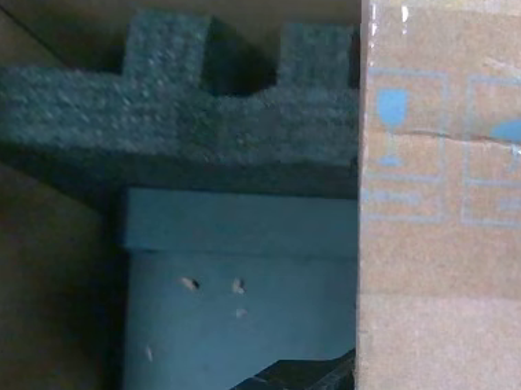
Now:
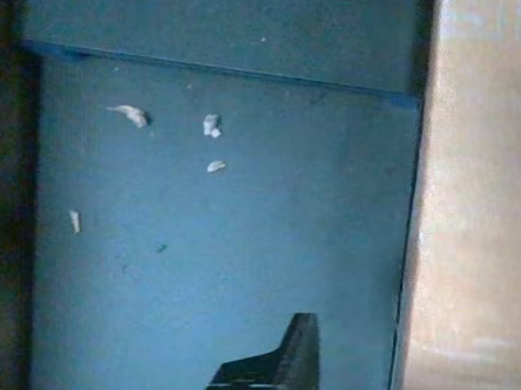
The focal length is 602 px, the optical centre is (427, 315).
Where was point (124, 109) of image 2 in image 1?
[181, 280]
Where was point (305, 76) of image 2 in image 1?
[298, 252]
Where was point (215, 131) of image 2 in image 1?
[240, 289]
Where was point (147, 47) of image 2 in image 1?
[198, 242]
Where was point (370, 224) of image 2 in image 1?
[346, 343]
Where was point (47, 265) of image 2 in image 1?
[129, 385]
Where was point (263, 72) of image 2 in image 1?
[271, 252]
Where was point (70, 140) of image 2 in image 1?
[147, 302]
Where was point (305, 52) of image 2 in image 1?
[298, 238]
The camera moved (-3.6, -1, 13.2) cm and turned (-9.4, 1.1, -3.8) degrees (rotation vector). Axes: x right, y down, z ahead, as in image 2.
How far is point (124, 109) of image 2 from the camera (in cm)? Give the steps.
Match in image 1: (181, 280)
Lens distortion: small
Without the rotation = (181, 280) rotated by (9.4, -1.1, 3.8) degrees = (167, 161)
Disparity in y = 161 − 109 = 52 px
Pixels from centre = 161 − 315 = -154 px
Depth = (focal length × move down − pixels from centre × move ahead) / disparity = (602 × (-1) − (-154) × 13.2) / 52 = (-602 − (-2032.8)) / 52 = 1430.8 / 52 = 27.5 cm
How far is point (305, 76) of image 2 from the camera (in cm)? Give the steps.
Match in image 1: (298, 252)
Lens distortion: small
Without the rotation = (298, 252) rotated by (9.4, -1.1, 3.8) degrees = (289, 140)
Disparity in y = 140 − 76 = 64 px
Pixels from centre = 140 − 315 = -175 px
Depth = (focal length × move down − pixels from centre × move ahead) / disparity = (602 × (-1) − (-175) × 13.2) / 64 = (-602 − (-2310)) / 64 = 1708 / 64 = 26.7 cm
